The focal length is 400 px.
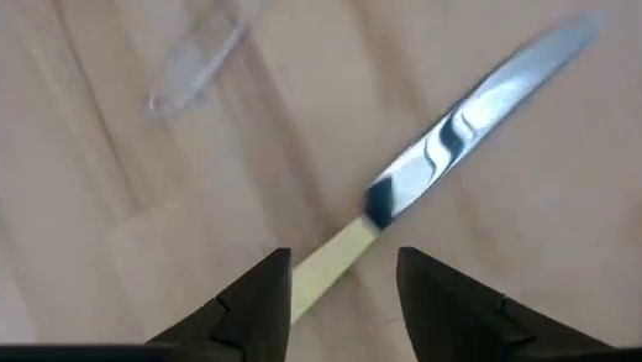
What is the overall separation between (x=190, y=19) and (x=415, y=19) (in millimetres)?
83

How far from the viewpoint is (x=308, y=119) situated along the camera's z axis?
0.146 meters

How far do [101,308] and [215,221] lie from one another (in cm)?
6.0

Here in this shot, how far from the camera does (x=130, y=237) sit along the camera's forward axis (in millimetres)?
152

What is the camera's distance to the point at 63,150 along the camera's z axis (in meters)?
0.155

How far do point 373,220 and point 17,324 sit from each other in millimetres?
152

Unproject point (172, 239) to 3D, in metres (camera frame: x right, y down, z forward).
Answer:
(-0.058, 0.022, 0.151)

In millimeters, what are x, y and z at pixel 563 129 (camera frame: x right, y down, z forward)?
(82, -17, 138)

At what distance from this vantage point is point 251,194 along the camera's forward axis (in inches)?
5.83

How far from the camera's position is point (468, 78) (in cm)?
14.1

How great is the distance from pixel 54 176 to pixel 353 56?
0.127 m

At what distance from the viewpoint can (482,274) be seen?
0.141m

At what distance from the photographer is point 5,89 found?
157mm

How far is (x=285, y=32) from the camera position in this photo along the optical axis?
14.7 centimetres

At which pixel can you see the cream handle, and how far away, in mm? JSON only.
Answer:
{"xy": [327, 271], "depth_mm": 145}
